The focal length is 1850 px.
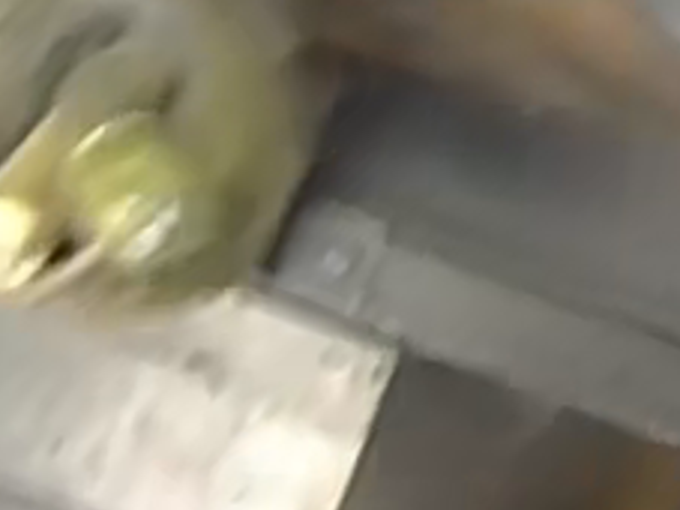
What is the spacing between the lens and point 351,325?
79.0 centimetres

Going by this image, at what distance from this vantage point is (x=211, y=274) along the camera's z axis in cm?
46.9

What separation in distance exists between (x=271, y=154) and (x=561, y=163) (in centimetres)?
29.1

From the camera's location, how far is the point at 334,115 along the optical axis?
76.3 centimetres

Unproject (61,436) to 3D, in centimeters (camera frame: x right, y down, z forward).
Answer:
(-12.5, 8.2, 84.2)

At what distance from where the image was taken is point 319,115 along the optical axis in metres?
0.76

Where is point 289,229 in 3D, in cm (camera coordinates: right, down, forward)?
(-2.1, -1.0, 77.5)

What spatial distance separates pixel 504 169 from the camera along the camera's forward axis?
0.75 meters

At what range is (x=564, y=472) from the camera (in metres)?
1.52

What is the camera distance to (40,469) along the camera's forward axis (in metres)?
0.85

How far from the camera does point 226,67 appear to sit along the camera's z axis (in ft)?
1.38

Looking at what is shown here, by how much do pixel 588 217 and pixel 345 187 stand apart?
0.10 m

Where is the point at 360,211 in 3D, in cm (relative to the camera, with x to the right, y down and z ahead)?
(0.9, -1.8, 77.4)

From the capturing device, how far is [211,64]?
1.362ft
